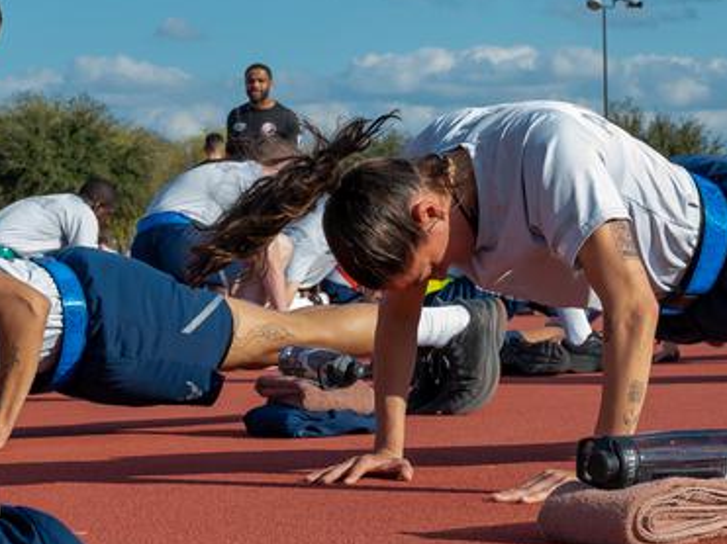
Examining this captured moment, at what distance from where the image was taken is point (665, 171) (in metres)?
6.23

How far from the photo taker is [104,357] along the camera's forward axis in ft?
26.6

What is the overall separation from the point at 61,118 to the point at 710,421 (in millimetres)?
47830

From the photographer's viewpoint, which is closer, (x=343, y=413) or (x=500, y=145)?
(x=500, y=145)

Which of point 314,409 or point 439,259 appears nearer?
point 439,259

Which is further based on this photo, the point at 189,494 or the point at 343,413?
the point at 343,413

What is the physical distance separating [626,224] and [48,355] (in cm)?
309

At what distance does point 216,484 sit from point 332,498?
649mm

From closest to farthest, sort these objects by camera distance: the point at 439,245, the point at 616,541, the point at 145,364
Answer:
1. the point at 616,541
2. the point at 439,245
3. the point at 145,364

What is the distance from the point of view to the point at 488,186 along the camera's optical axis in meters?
5.98

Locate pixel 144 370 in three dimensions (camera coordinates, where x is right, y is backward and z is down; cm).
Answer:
(-91, -829, 41)

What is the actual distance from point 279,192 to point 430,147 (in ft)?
1.59

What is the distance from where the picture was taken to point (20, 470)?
708cm

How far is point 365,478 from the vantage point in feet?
21.6

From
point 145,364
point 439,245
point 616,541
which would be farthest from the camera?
point 145,364

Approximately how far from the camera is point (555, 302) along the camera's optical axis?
253 inches

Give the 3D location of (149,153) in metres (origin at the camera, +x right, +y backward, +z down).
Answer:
(-6.28, -59.08, -3.49)

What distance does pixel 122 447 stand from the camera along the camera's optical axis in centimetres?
822

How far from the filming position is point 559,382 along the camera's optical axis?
40.3ft

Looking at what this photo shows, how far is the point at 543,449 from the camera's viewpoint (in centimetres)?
768

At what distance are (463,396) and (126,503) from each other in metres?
3.87

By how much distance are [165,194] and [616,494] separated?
26.7 ft

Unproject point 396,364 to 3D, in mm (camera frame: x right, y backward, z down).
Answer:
(105, -6425, 296)
